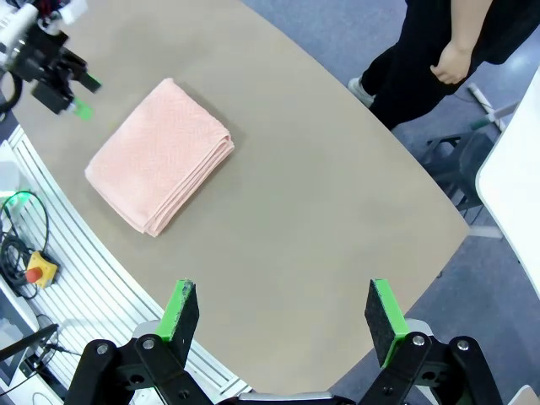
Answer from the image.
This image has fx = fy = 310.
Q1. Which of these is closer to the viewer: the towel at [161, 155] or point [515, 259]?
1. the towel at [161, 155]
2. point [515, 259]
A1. 1

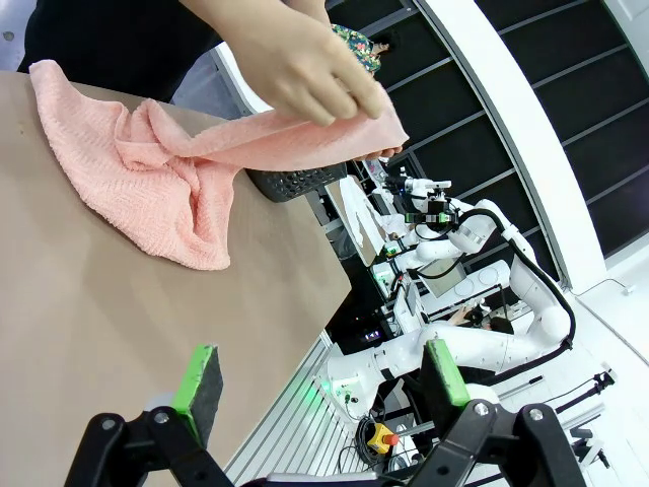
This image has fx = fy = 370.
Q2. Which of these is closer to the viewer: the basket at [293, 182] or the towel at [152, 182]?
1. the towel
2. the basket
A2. 1

